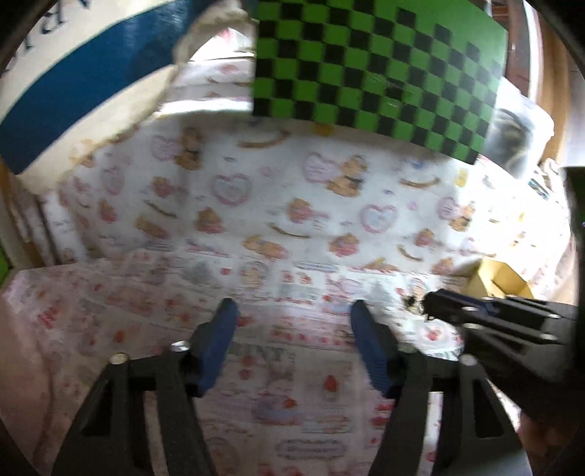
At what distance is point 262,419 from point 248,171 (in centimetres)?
17.8

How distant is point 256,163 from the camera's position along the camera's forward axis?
0.16 metres

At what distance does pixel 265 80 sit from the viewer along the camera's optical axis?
10.6 centimetres

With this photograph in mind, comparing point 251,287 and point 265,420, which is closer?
point 265,420

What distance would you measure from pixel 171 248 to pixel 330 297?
17.5 centimetres

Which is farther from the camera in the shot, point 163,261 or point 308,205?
point 163,261

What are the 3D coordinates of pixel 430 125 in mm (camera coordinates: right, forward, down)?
(93, 113, -79)

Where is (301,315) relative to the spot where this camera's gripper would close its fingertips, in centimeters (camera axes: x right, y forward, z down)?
(0.8, 4.6, 2.3)

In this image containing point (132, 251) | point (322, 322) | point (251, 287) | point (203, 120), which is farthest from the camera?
point (132, 251)

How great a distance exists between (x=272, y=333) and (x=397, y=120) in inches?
6.79

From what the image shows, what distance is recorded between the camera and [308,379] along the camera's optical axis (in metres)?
0.13

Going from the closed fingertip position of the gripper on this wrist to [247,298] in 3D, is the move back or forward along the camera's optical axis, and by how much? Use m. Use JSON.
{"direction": "forward", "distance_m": 0.054}

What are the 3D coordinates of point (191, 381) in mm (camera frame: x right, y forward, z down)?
(-35, 62, 47)

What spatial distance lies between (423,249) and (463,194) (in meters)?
0.07

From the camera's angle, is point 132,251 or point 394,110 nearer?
point 394,110

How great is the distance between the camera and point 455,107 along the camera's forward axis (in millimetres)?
99

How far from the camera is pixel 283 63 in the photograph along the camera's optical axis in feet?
0.32

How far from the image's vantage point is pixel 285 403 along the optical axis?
119 mm

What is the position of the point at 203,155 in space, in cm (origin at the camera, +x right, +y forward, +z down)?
(-7.0, 16.1, -7.1)

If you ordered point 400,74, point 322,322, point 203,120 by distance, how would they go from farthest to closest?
point 322,322
point 203,120
point 400,74

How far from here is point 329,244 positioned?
0.21 meters

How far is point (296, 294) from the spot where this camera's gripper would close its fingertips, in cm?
6.3

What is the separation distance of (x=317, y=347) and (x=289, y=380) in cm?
3.4

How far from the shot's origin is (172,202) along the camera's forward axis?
0.19m

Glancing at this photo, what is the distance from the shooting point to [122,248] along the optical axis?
0.728 feet

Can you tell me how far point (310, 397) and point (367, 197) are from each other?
15.9 centimetres

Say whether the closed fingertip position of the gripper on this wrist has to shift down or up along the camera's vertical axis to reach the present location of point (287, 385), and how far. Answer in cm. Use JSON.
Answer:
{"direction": "down", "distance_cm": 5.9}
